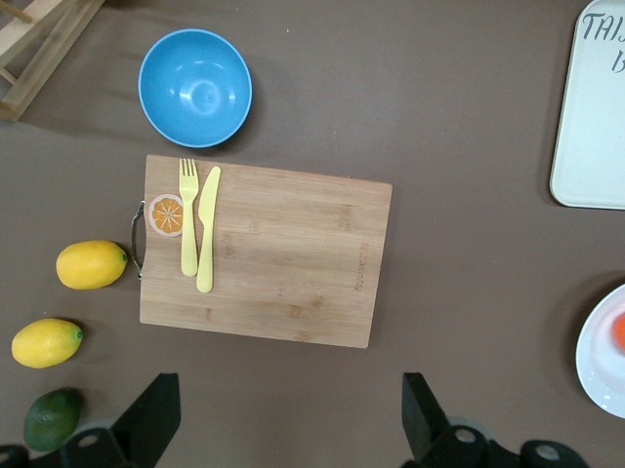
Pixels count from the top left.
**Question:** When packing a bag, which of the orange at (166,207) or the blue bowl at (193,75) is the bulkier item to fit in?
**Answer:** the blue bowl

**Question:** For the longest reach from an image edge to the orange at (166,207), should the arm enter from the left or right edge?
**Answer:** right

